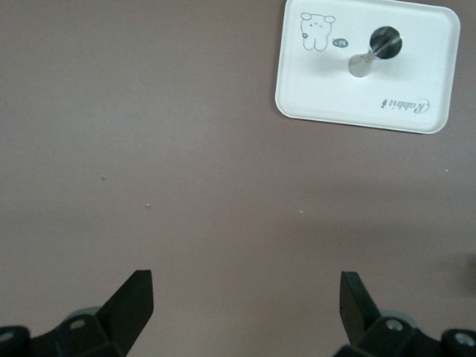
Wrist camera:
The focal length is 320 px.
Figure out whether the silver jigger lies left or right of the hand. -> right
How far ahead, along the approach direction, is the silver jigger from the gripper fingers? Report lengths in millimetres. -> ~301 mm
